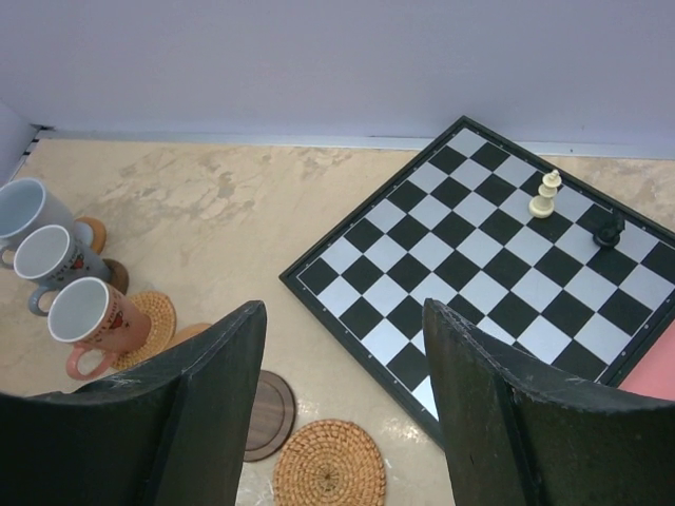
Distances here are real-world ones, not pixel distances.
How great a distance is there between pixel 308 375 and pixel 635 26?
1.534ft

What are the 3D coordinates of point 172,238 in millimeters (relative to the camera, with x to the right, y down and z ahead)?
(-233, -28, 557)

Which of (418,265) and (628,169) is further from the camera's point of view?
(628,169)

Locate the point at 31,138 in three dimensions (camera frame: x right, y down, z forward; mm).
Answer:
(-580, -223, 756)

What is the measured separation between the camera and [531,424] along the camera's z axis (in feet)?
0.205

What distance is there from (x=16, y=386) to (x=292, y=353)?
34.8cm

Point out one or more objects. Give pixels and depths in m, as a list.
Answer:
- chessboard (475, 274): 0.430 m

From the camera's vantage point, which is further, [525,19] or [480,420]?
[525,19]

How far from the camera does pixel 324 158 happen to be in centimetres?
57.2

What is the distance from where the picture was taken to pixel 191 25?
0.497 meters

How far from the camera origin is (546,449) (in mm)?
59

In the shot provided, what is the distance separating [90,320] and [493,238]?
1.466ft

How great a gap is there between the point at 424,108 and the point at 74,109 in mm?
583

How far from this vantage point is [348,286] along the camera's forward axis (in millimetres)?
452

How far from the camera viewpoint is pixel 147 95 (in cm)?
62.4

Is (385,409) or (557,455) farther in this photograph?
(385,409)

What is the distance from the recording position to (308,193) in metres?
0.548

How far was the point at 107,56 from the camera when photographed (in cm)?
57.0
